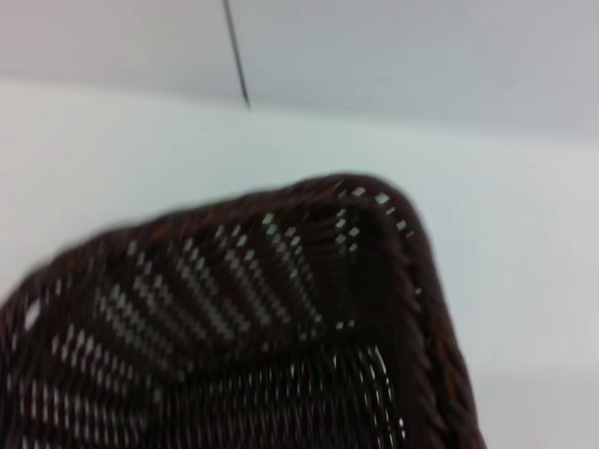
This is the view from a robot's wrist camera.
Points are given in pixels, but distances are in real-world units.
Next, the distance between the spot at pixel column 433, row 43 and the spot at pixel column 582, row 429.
A string stretched from the spot at pixel column 433, row 43 to the spot at pixel column 582, row 429 would measure 253 millimetres.
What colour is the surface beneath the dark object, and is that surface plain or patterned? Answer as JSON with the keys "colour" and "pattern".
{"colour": "white", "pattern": "plain"}
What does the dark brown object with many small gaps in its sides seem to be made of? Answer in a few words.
Woven wicker or similar strands
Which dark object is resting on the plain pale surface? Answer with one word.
Basket
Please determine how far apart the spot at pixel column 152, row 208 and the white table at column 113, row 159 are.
Measured point to point, the spot at pixel column 152, row 208 and the white table at column 113, row 159 are 61 millimetres apart.
